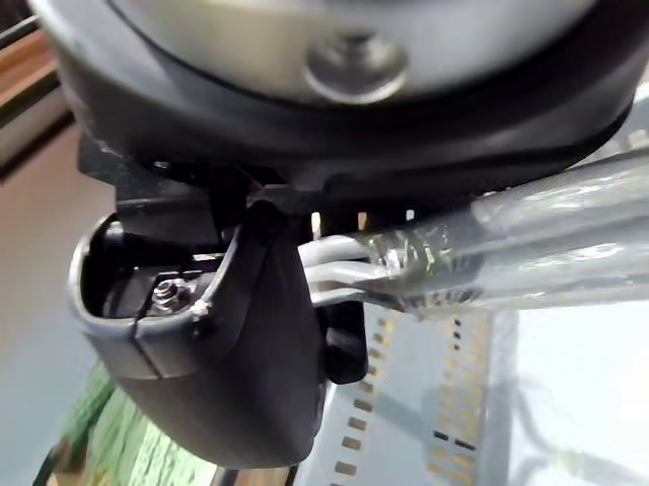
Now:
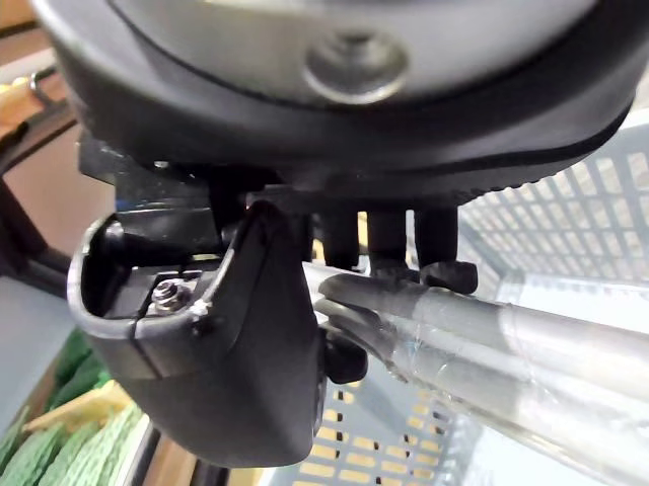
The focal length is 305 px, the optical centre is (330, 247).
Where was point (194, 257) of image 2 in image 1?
moved
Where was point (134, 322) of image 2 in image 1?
on the gripper
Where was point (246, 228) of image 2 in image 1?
on the gripper
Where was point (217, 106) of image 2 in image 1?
moved
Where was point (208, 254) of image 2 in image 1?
moved
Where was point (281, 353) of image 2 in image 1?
on the gripper
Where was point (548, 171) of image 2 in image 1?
on the gripper
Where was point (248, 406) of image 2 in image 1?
on the gripper
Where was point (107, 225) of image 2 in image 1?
on the gripper
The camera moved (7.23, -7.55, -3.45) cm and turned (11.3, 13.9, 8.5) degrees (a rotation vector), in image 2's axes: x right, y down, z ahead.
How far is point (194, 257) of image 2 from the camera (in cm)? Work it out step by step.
Match in image 1: it moved, so can't triangulate
Depth by eye ~ 6.4 cm
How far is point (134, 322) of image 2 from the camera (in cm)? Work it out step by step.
Match in image 1: it moves with the camera, so can't triangulate
Depth by eye ~ 5.2 cm
